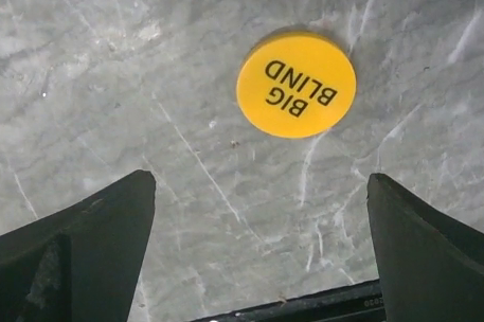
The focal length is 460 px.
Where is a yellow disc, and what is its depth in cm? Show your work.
Location: (297, 72)
Edge pixels: (237, 84), (356, 84)
Size in the image = 356 - 237 = 119 px
Physical size ~ 5.0 cm
Distance from the camera = focal length * physical size / size in the image = 460 * 5.0 / 119 = 19.3 cm
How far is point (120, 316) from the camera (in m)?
0.116
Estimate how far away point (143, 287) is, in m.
0.280
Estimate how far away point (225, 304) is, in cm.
29.4
